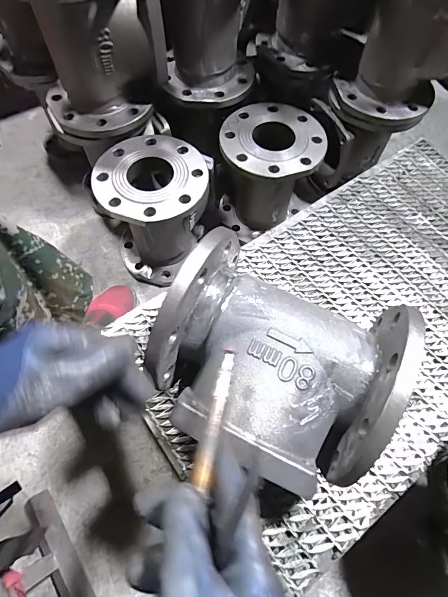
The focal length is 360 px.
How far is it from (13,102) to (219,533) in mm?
1150

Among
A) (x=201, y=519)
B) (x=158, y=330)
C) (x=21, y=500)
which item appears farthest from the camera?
(x=21, y=500)

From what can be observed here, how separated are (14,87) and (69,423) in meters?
0.86

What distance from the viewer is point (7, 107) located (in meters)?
0.97

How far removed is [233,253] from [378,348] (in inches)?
7.47

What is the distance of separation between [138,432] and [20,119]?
2.955 feet

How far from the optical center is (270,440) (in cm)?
30.6

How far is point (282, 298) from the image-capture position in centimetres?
36.1

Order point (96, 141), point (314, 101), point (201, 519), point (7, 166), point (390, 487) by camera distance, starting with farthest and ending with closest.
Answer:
point (7, 166), point (314, 101), point (96, 141), point (390, 487), point (201, 519)

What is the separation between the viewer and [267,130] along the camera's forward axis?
65.6 cm

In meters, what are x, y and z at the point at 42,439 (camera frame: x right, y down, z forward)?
(-0.318, 0.247, 0.624)

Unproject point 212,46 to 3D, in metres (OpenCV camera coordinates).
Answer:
(-0.019, -0.432, 0.612)

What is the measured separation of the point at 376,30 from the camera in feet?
1.92

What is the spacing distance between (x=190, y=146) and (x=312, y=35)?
32.4cm

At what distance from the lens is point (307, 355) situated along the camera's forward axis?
0.33 m

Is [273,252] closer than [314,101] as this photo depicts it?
Yes

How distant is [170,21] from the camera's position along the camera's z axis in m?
0.57

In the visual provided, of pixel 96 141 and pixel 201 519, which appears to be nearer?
pixel 201 519

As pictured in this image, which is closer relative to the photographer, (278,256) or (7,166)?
(278,256)

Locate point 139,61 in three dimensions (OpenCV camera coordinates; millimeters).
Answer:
(-136, -381, 574)

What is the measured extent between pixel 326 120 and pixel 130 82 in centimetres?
38.5

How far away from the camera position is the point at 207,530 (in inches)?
8.48

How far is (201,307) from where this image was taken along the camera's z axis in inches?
13.98
